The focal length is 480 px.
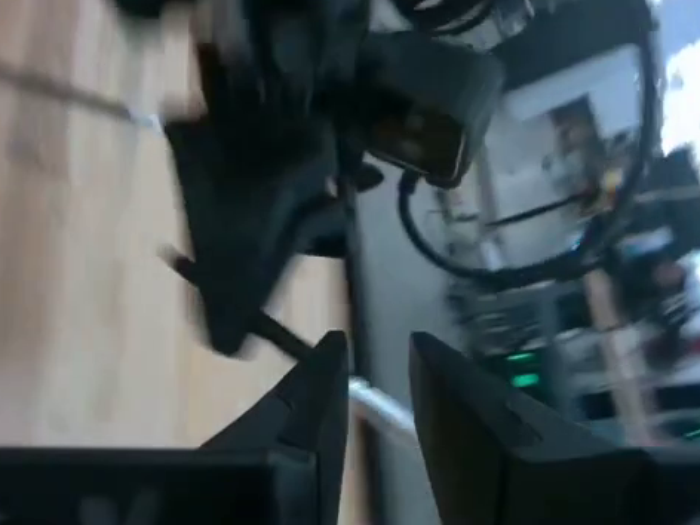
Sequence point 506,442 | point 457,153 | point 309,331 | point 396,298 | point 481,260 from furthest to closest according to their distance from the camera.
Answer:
point 481,260 → point 396,298 → point 309,331 → point 457,153 → point 506,442

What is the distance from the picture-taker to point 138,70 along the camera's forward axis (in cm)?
39.2

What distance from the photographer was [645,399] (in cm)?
272.2

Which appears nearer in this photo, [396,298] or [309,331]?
[309,331]

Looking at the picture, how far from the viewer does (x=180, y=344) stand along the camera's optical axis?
35.4 cm

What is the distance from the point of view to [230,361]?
1.276ft

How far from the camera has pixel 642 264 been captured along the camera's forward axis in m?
3.025

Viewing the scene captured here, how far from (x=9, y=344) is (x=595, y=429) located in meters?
2.981

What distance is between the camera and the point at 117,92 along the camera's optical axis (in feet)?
1.211

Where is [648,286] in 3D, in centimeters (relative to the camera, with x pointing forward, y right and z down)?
(299.2, 182.5, 14.9)

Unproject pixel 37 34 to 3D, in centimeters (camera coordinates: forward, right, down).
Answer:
(32.5, -21.8, -15.9)

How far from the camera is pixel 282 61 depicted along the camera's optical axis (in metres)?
0.153

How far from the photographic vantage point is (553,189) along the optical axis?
4326mm

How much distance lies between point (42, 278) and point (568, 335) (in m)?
2.979

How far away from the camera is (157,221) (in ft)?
1.207

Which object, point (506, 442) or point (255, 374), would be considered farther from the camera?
point (255, 374)

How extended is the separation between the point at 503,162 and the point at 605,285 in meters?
2.213

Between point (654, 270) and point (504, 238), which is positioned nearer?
point (654, 270)

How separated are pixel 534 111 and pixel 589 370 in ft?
10.828

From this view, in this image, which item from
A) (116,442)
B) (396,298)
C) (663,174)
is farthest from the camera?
(663,174)

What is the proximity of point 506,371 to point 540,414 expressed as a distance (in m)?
2.881

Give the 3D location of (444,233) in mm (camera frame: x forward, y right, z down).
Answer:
(3302, 636, -197)

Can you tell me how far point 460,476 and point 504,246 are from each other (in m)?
3.990
